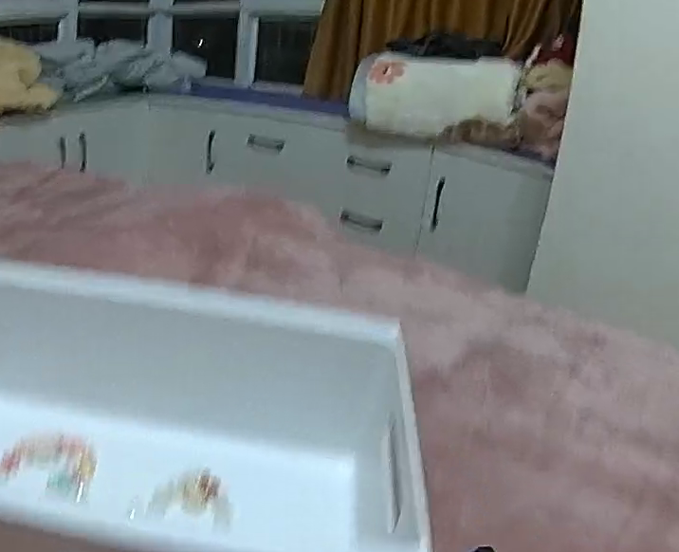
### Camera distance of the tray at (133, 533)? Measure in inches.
7.1

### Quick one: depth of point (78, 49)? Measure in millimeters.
2035

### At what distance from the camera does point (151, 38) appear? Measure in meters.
2.633

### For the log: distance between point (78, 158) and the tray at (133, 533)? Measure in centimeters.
183.1

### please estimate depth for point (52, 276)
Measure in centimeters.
32.8

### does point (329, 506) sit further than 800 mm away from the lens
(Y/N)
N

